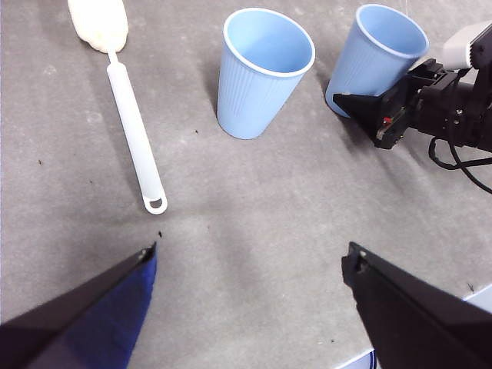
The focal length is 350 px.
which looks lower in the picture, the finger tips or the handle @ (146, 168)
the finger tips
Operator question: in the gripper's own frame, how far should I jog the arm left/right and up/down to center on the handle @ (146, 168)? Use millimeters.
left by 94 millimeters, down by 24 millimeters
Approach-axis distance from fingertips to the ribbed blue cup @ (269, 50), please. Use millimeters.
258 millimeters
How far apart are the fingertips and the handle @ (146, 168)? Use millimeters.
207 millimeters
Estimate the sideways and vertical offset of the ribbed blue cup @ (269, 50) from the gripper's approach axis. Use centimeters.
right by 1.8 centimeters, up by 7.5 centimeters
